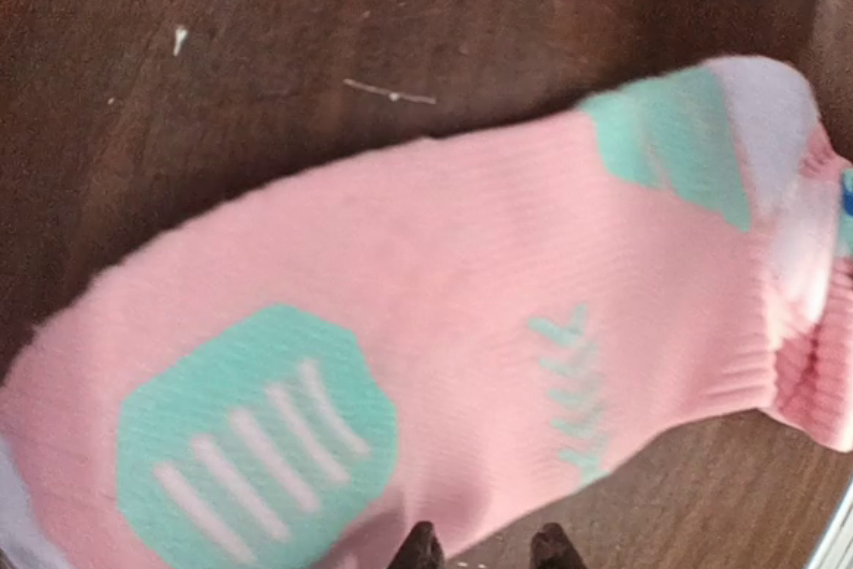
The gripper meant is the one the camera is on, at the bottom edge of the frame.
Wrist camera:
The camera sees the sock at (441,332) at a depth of 9.5 cm.
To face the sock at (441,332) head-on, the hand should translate 0.9 cm left and 4.0 cm up.
